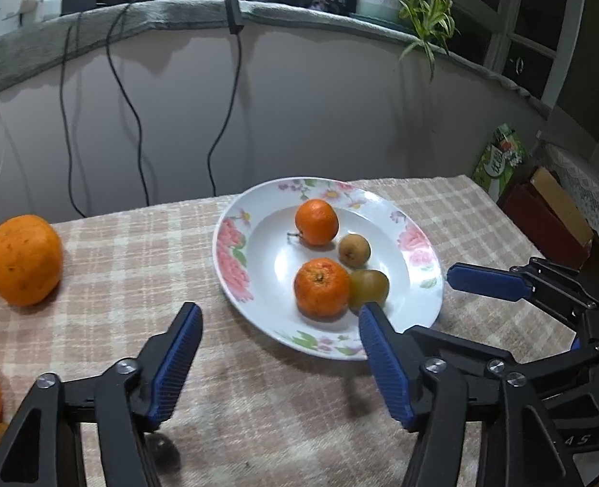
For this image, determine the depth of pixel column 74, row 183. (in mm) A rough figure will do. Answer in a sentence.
The camera sees pixel column 74, row 183 at a depth of 356 millimetres.
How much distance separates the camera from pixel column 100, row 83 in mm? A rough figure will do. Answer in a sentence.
By my estimate, pixel column 100, row 83 is 281 millimetres from the camera.
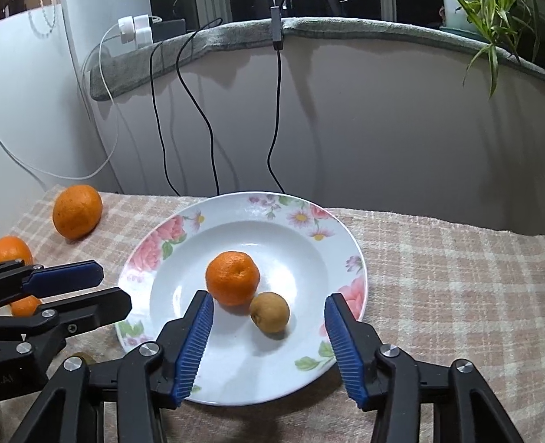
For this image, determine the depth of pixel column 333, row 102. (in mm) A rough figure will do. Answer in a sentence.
The camera sees pixel column 333, row 102 at a depth of 357 millimetres.
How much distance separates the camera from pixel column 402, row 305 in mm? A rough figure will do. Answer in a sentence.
By my estimate, pixel column 402, row 305 is 173 millimetres from the camera.
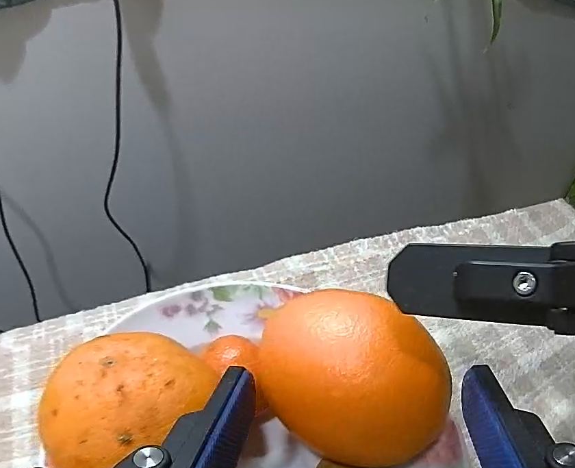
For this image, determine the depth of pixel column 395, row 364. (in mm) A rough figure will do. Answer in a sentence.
The camera sees pixel column 395, row 364 at a depth of 128 millimetres.
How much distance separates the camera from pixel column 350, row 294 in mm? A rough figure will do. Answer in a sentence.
By my estimate, pixel column 350, row 294 is 148 millimetres from the camera.
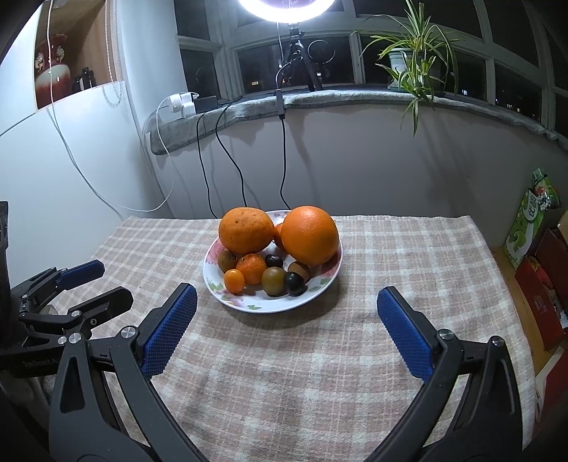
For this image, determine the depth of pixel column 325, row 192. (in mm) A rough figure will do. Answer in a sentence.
The camera sees pixel column 325, row 192 at a depth of 532 millimetres.
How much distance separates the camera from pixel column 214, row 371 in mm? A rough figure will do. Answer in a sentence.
By my estimate, pixel column 214, row 371 is 173 millimetres from the camera.
